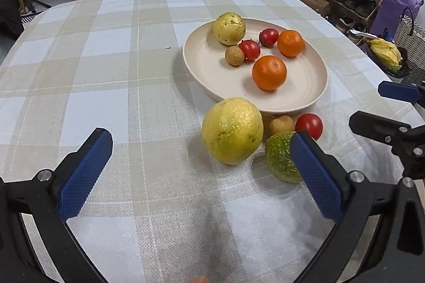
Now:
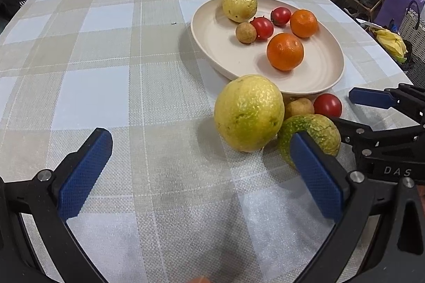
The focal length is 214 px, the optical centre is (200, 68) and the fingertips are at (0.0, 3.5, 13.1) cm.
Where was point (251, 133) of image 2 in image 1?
[232, 148]
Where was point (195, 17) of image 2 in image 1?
[187, 42]
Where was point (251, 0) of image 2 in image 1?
[239, 24]
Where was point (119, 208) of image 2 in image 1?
[119, 212]
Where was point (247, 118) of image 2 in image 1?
[227, 135]
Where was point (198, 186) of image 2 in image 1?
[188, 193]
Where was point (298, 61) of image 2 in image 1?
[281, 81]
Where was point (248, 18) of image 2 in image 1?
[237, 41]
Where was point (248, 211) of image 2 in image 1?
[233, 216]
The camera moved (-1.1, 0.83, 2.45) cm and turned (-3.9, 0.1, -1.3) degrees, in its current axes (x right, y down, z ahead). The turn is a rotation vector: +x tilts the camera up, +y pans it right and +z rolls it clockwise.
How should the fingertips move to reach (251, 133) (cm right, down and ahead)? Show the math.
In image 1: (232, 148)
Lens distortion: small
Without the rotation = (232, 148) rotated by (3.9, -0.1, 1.3) degrees = (229, 132)
Parallax in x = 229 − 251 = -22 px
Pixels from centre = 229 − 200 = 29 px
Depth = (focal length × move right − pixels from centre × move ahead) / parallax = (214 × (-1.1) − 29 × 2.45) / (-22) = (-235.4 − 71.05) / (-22) = -306.45 / (-22) = 13.9 cm
Right of the camera ≈ 3.5 cm
Down from the camera ≈ 4.5 cm
From the fingertips = (right, down, depth) − fingertips = (3.5, 4.5, 13.9) − (0.0, 3.5, 13.1) = (3.5, 1.0, 0.8) cm
Between the fingers? maybe
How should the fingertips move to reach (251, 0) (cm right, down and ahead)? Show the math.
In image 1: (239, 24)
Lens distortion: too large to triangulate
Depth by eye ≈ 26.6 cm
Right of the camera ≈ 6.7 cm
Down from the camera ≈ -8.9 cm
From the fingertips = (right, down, depth) − fingertips = (6.7, -8.9, 26.6) − (0.0, 3.5, 13.1) = (6.7, -12.4, 13.5) cm
Between the fingers? no
